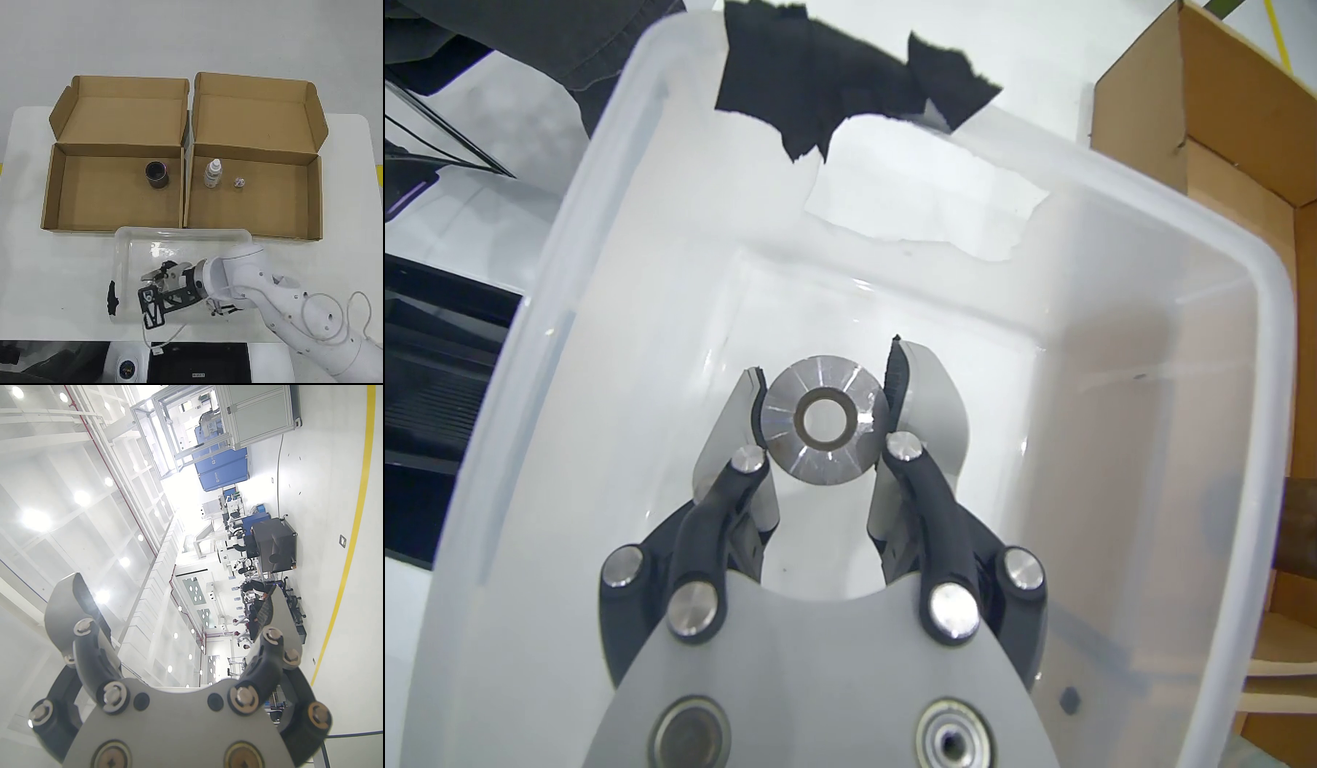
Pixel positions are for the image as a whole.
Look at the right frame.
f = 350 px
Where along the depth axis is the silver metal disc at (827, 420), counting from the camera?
~10.8 centimeters
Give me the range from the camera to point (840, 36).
~7.9 centimeters
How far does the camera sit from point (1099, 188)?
~9.2 centimeters
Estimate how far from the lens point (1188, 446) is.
~10.7 centimeters
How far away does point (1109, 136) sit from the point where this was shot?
~19.1 centimeters
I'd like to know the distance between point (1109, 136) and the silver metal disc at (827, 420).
~24.0 centimeters
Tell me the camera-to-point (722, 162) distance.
~12.2 centimeters
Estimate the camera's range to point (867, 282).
~18.0 centimeters
